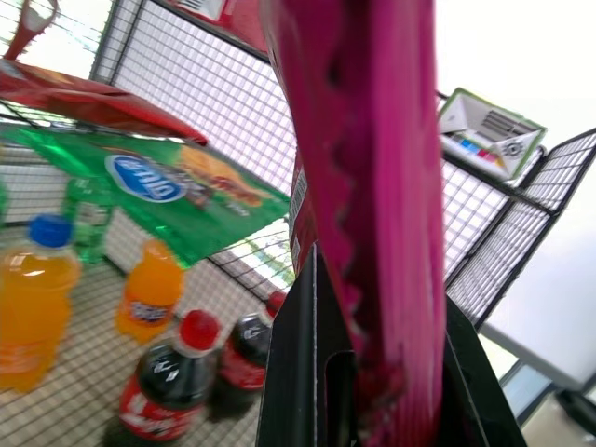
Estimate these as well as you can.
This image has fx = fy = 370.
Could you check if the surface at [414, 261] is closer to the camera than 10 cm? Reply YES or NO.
YES
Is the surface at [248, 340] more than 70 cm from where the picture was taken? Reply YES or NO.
NO
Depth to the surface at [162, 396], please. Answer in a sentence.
Seen from the camera, the surface at [162, 396] lies at a depth of 27.8 cm.
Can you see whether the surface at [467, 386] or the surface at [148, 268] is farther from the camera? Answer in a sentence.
Of the surface at [467, 386] and the surface at [148, 268], the one with the larger depth is the surface at [148, 268].
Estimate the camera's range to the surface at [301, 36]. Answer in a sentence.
The z-distance from the camera to the surface at [301, 36] is 5.6 cm.
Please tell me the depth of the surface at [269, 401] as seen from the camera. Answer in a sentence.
The camera sees the surface at [269, 401] at a depth of 6.0 cm.
